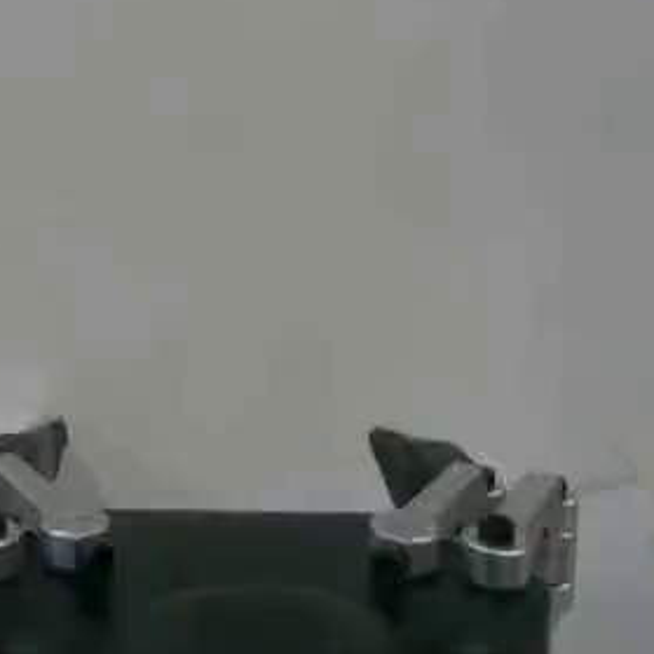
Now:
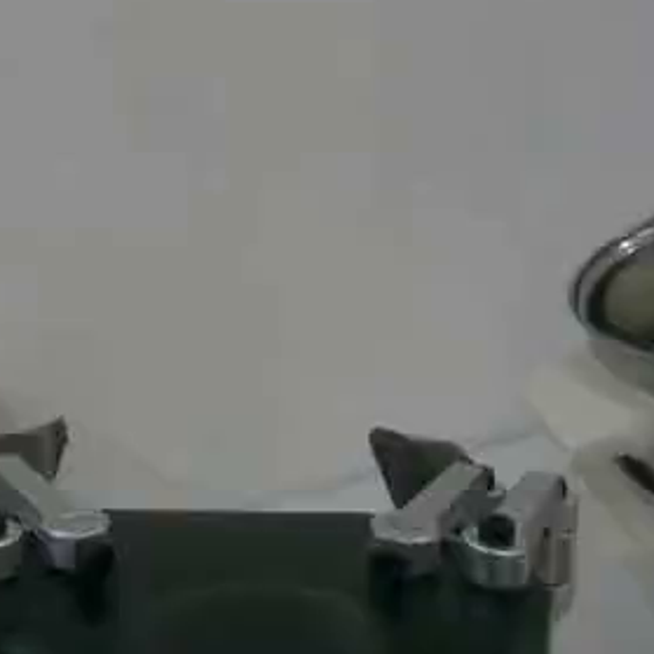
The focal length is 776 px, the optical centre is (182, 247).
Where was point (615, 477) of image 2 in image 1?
out of view
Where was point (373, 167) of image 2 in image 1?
[447, 207]
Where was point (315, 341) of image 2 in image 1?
[383, 381]
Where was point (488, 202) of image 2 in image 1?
[566, 246]
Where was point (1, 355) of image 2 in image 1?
[65, 385]
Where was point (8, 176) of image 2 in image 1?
[78, 209]
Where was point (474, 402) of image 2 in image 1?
[548, 449]
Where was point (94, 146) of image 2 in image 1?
[165, 181]
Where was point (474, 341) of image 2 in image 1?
[549, 387]
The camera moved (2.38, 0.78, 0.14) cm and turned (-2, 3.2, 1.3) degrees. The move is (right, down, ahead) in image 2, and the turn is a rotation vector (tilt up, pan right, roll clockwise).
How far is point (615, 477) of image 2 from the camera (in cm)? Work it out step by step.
In image 1: out of view, so can't triangulate
Depth ≈ 37.3 cm
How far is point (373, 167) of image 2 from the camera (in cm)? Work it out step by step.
In image 1: (447, 207)
Lens distortion: small
Corrected for the turn = (447, 207) rotated by (2, -3.2, -1.3) degrees = (399, 175)
Disparity in x = 399 - 373 = 26 px
Pixels from centre = 399 - 182 = 217 px
Depth = (focal length × move right - pixels from centre × move ahead) / disparity = (776 × 2.38 - 217 × 0.14) / 26 = (1846.88 - 30.38) / 26 = 1816.5 / 26 = 69.9 cm
